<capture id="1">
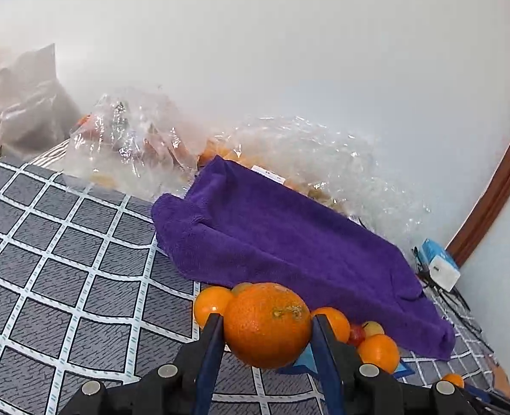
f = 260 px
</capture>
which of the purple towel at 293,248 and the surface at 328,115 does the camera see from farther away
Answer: surface at 328,115
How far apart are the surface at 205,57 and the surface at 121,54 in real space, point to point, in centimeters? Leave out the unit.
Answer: 17
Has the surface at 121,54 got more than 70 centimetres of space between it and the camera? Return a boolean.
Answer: false
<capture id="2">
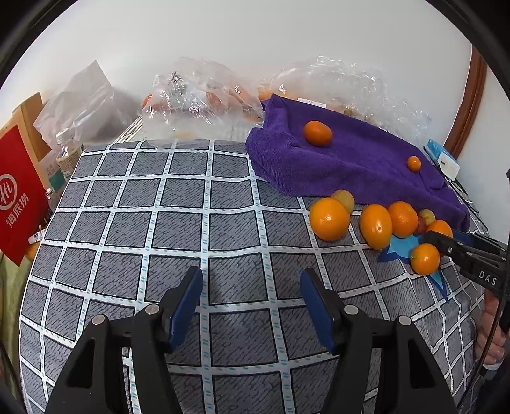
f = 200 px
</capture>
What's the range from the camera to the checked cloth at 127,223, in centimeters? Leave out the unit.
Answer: 13
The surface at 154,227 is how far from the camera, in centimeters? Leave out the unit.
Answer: 14
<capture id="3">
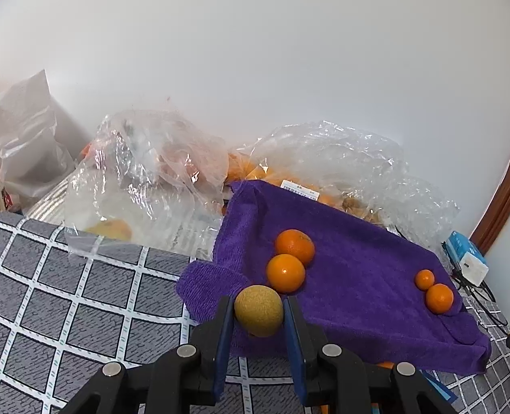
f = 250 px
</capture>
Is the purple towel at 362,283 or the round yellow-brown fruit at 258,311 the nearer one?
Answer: round yellow-brown fruit
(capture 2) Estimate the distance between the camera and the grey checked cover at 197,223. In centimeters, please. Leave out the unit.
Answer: 15
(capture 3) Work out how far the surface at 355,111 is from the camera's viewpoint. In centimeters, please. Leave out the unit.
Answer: 41
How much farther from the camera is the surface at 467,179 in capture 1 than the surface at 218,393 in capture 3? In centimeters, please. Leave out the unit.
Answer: 50
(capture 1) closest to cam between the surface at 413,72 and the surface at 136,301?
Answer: surface at 136,301
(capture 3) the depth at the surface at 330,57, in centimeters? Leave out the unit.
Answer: 36
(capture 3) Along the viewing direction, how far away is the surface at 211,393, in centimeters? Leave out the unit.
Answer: 6
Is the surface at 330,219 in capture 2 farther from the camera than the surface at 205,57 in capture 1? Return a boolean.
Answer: false
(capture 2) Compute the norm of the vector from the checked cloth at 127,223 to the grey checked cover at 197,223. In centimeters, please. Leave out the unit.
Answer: 6
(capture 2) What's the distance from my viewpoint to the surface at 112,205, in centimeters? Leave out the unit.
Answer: 14
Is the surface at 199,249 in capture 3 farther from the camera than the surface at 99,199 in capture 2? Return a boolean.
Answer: true
